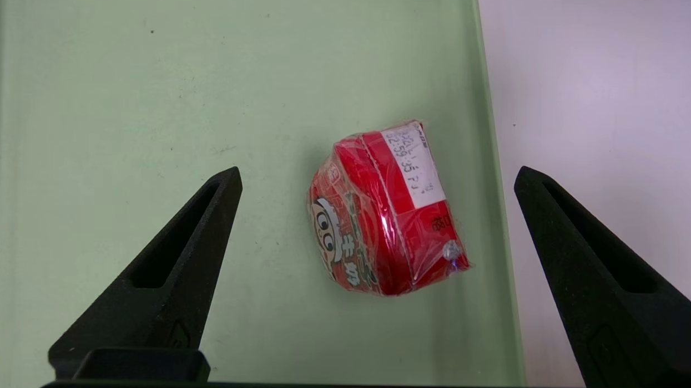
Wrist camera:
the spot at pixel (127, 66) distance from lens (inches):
7.7
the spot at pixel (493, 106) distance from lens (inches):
8.0
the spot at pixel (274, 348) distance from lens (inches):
7.2
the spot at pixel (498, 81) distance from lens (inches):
8.1
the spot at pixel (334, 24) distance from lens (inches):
8.1
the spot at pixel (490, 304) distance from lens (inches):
7.4
